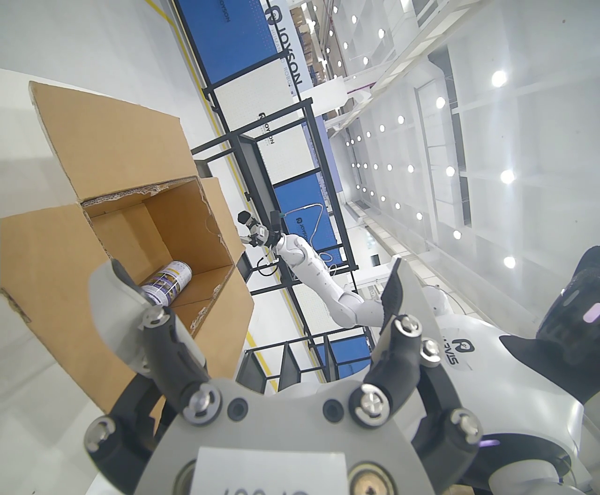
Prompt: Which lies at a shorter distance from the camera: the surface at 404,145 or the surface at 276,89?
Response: I'd say the surface at 276,89.

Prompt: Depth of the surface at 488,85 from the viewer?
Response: 3.26 m.

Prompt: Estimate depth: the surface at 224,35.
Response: Looks like 2.56 m.

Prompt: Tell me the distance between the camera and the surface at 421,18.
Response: Depth: 3.45 m.

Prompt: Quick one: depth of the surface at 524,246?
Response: About 3.67 m.

